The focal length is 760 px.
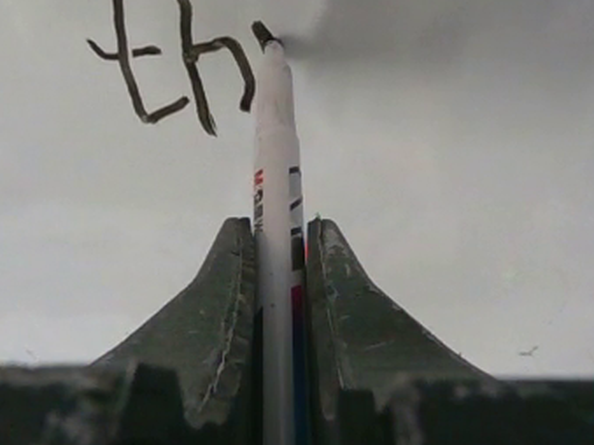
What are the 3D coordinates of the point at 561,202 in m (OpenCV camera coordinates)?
(0.076, -0.006, 0.219)

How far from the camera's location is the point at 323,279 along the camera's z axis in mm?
107

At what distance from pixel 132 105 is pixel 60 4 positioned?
3.4 cm

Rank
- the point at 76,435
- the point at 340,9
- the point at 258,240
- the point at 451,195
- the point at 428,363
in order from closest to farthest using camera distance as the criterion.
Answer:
the point at 76,435, the point at 428,363, the point at 258,240, the point at 340,9, the point at 451,195

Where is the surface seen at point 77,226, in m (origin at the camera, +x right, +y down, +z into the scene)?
(-0.069, 0.001, 0.239)

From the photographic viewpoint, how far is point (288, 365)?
8.7 centimetres

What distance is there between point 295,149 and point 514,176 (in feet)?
0.29

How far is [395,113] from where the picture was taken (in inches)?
7.79

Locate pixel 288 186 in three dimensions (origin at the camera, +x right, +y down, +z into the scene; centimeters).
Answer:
(-0.2, -0.7, 14.1)

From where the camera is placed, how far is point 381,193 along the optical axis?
0.22m

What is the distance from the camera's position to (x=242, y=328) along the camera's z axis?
9.1 centimetres

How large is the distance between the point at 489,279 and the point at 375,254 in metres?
0.04

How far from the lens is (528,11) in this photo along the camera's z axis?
0.564 feet

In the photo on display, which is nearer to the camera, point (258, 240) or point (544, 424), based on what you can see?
point (544, 424)

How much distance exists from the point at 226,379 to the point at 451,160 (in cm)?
14.7

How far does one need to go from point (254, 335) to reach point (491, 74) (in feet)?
0.40

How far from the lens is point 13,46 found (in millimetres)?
187

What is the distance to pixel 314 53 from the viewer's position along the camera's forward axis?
0.18 meters

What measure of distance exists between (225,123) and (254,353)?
0.13 m

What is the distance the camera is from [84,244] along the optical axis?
9.64 inches

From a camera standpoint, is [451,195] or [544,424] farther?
[451,195]

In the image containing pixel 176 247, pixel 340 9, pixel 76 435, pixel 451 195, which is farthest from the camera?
pixel 176 247

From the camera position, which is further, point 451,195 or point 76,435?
point 451,195
